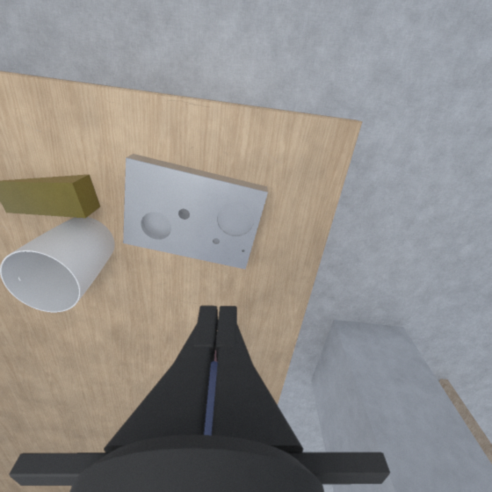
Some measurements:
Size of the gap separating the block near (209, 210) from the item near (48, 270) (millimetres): 25
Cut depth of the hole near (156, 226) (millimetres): 12
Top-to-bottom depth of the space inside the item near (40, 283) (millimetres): 113
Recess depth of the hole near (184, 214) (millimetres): 17
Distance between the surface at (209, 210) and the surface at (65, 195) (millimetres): 190
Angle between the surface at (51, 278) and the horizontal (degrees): 87
